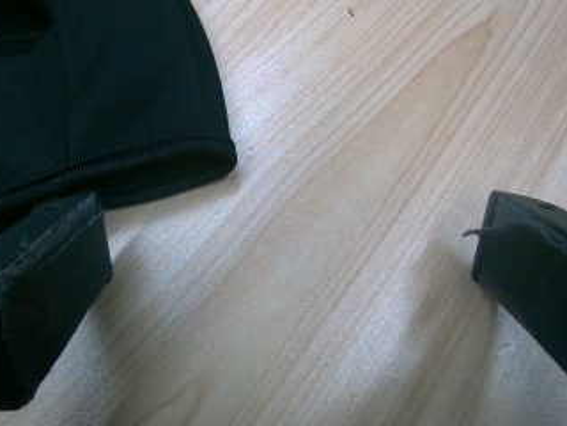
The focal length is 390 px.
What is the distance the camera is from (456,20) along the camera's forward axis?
13.6 centimetres

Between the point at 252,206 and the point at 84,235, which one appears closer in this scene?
the point at 84,235

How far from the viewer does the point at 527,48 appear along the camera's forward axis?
0.132 m

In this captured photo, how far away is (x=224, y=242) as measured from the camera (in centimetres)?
10.2

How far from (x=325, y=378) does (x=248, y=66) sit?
9.4cm

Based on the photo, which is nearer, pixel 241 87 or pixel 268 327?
pixel 268 327

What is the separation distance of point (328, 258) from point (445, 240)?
0.033 metres

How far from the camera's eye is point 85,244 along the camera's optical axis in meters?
0.074

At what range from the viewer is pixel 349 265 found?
102 mm

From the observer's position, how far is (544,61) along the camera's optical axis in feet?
0.429

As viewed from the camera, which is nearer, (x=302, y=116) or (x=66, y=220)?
(x=66, y=220)

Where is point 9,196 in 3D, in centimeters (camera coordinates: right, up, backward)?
(-6.5, 0.4, -8.8)

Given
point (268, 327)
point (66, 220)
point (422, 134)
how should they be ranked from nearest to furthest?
1. point (66, 220)
2. point (268, 327)
3. point (422, 134)

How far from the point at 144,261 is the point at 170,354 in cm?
2.4

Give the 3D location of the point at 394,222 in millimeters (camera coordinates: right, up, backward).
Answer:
(30, -3, -107)

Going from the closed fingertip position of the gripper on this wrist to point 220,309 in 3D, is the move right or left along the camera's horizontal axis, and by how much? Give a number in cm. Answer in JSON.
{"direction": "left", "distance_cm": 2.0}

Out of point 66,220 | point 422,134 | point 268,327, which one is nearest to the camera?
point 66,220

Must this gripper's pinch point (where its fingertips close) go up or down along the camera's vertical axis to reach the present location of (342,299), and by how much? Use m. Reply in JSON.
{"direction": "down", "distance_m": 0.020}

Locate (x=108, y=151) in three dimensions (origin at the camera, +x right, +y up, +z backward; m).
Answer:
(-0.043, 0.015, -0.093)

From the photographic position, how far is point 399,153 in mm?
114

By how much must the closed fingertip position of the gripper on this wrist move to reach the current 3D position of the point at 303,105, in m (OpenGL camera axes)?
(0.002, 0.035, -0.007)

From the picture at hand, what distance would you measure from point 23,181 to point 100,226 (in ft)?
0.088

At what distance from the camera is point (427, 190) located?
0.365 ft

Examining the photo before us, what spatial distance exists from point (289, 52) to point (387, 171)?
5.1 centimetres

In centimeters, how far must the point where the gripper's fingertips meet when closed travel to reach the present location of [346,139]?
2.8

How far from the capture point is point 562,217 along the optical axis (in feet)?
0.241

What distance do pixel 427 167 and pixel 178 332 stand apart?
0.271 feet
